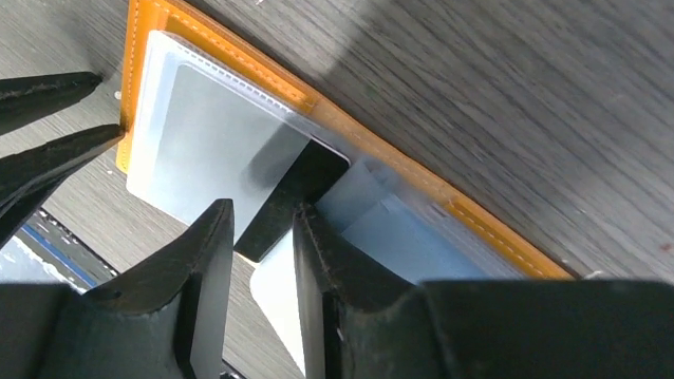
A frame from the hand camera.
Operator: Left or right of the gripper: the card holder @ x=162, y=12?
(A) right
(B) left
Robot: (B)
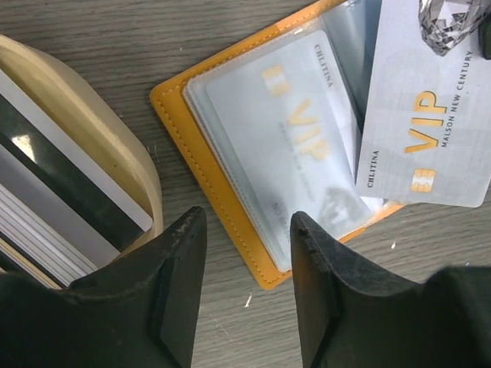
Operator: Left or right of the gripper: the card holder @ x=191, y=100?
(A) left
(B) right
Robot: (A)
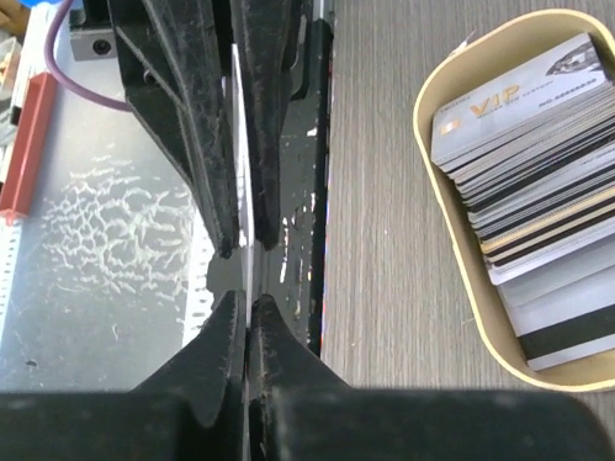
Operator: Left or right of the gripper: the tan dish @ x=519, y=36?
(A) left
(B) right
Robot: (B)
